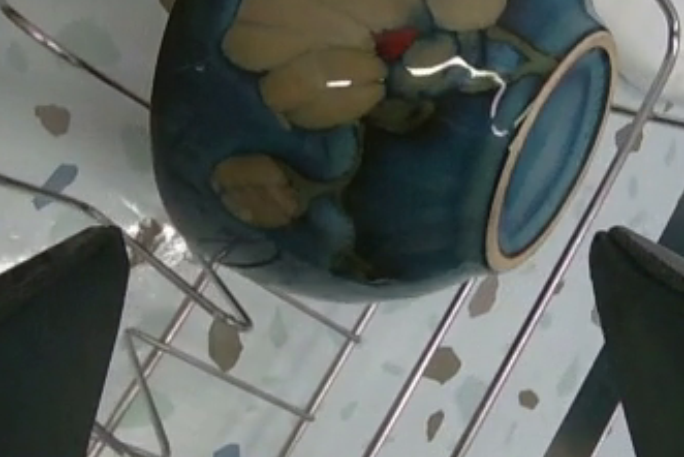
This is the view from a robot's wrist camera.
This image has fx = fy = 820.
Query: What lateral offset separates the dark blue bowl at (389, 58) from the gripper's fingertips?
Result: 0.7 cm to the right
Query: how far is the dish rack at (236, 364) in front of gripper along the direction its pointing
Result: 4.2 cm
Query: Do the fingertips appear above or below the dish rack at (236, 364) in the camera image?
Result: Above
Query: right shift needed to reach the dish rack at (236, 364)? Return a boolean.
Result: False
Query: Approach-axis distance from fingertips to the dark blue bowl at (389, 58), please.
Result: 3.0 cm
